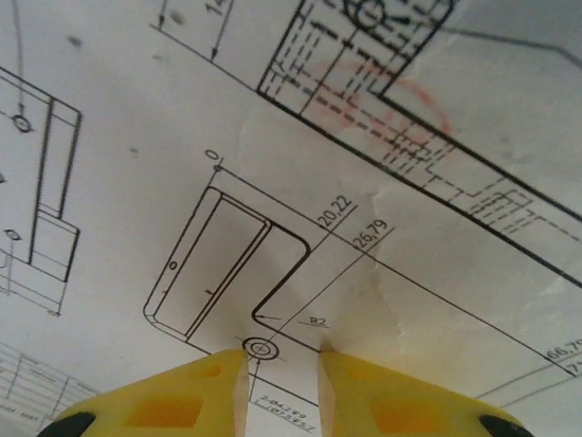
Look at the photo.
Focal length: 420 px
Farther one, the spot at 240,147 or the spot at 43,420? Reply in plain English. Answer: The spot at 43,420 is more distant.
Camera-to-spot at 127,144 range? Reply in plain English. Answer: About 6.7 cm.
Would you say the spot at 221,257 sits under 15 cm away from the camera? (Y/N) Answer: Y.
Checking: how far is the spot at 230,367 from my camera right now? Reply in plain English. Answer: I'd say 7.9 cm.
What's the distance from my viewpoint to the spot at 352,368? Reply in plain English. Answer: It's about 8.0 cm away.
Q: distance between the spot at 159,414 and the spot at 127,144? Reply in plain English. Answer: Best guess: 4.6 cm.
